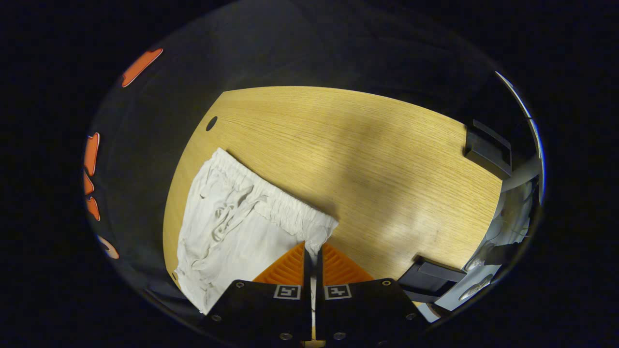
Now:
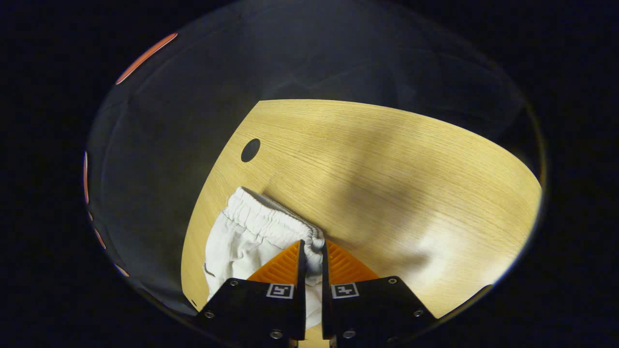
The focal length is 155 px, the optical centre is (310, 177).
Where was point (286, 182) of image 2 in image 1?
[225, 137]
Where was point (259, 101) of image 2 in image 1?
[223, 92]
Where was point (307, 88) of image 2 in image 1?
[259, 79]
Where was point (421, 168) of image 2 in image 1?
[287, 115]
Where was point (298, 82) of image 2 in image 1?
[251, 75]
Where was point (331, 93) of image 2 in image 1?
[278, 81]
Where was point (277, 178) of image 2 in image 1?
[222, 137]
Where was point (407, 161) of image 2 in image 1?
[281, 114]
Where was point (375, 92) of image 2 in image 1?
[319, 76]
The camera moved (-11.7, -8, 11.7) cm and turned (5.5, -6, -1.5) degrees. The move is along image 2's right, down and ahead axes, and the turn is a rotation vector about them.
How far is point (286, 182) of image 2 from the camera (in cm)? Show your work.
Match in image 1: (225, 137)
Lens distortion: too large to triangulate
Depth ≈ 19.7 cm
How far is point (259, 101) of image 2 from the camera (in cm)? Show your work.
Match in image 1: (223, 92)
Lens distortion: too large to triangulate
Depth ≈ 35.8 cm
